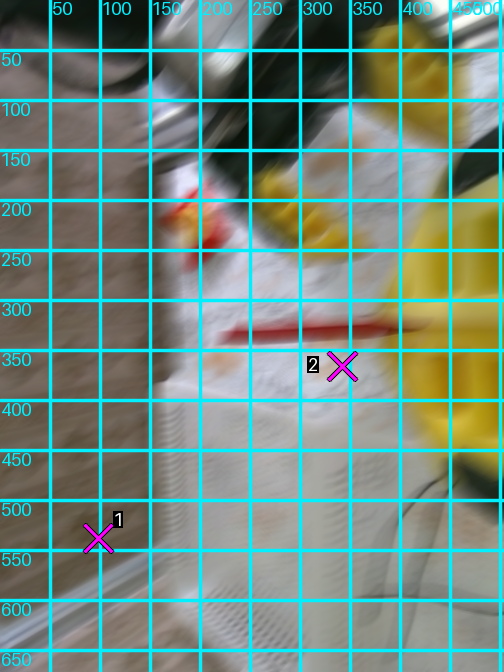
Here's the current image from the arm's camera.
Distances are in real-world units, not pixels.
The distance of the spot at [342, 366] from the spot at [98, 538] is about 0.525 meters.
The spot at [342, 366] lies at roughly 0.478 meters from the camera.
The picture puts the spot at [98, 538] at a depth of 0.689 meters.
